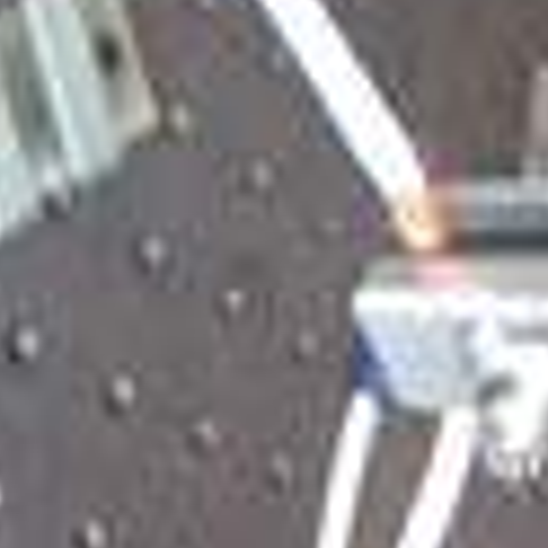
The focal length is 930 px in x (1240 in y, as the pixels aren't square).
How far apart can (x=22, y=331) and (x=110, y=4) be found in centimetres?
5.8

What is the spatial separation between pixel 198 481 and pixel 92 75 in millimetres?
81

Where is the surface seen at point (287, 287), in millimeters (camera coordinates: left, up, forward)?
(-3, -3, 235)

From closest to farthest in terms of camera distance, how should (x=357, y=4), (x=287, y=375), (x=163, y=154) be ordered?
(x=163, y=154) < (x=287, y=375) < (x=357, y=4)

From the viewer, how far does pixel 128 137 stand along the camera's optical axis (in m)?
0.204

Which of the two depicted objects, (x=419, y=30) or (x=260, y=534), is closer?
(x=260, y=534)

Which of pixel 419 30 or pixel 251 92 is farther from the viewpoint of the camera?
pixel 419 30

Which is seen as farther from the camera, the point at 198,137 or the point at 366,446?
the point at 366,446

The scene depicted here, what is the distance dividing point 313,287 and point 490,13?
10.9cm

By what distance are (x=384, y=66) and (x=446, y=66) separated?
0.030m

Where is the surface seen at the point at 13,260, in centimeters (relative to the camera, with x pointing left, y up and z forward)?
(5.4, 0.2, 18.6)

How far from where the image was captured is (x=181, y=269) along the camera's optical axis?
21.4 cm

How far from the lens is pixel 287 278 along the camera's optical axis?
236mm

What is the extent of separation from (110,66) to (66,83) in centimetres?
4.1

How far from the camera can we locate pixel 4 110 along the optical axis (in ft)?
0.508

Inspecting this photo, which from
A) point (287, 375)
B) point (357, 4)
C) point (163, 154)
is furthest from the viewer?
point (357, 4)

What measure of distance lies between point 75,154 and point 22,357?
0.039 m

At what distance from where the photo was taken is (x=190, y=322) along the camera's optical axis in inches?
8.46

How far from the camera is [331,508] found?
0.239 m

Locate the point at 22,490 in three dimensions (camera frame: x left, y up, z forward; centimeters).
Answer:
(5.2, -3.4, 18.5)

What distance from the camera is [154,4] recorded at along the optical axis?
21.1 centimetres

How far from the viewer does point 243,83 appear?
0.748 feet

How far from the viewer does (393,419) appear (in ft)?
0.854
